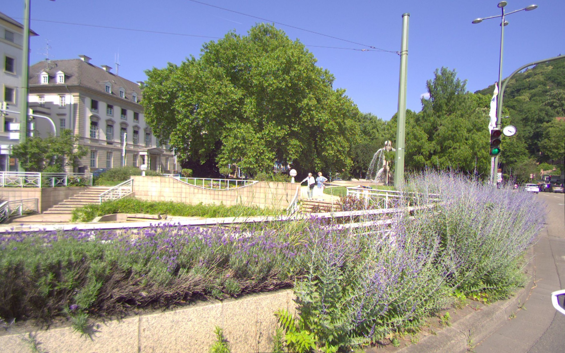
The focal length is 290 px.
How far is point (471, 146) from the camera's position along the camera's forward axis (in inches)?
1421

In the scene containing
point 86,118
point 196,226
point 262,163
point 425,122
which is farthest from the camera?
point 86,118

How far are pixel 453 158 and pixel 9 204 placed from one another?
139 ft

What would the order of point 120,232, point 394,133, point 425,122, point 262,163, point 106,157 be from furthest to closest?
point 106,157, point 425,122, point 262,163, point 120,232, point 394,133

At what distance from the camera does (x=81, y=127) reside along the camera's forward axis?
154ft

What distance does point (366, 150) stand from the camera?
73.9 m

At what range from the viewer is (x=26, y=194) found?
17.4 m

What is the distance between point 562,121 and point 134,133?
8612 centimetres

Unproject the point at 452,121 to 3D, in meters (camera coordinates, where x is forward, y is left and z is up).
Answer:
(36.03, -20.91, 6.80)

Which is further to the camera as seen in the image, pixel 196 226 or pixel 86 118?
pixel 86 118

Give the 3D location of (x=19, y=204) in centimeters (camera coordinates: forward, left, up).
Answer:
(1644, 1504, -140)

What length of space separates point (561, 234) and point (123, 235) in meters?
20.2

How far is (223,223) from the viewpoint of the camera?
15835mm

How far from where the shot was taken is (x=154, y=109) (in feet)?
106

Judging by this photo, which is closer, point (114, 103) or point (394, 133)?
point (394, 133)

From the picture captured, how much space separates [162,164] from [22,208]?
52.9m

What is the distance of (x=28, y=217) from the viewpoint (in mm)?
15751

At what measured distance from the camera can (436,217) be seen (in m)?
3.97

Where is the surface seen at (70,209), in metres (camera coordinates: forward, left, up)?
(15.57, 11.49, -1.59)

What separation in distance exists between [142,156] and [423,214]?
7007 centimetres

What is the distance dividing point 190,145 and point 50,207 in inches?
759

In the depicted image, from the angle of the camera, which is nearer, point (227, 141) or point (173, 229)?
point (173, 229)

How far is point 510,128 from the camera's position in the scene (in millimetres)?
19256
